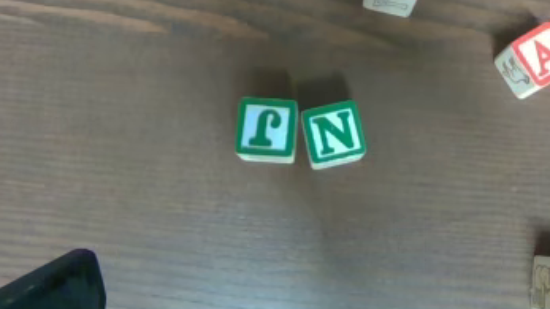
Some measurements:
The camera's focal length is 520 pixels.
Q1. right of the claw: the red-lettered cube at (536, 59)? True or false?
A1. True.

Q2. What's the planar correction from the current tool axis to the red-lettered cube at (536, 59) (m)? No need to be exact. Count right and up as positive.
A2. 0.10, -0.03

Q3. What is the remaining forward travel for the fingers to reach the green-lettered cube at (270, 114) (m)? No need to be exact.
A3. 0.17

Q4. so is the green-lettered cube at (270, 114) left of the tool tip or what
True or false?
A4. True.

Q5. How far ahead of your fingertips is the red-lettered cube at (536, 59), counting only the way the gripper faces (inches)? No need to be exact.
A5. 8

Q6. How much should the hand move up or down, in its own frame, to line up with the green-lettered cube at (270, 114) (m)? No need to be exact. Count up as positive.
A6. -0.05

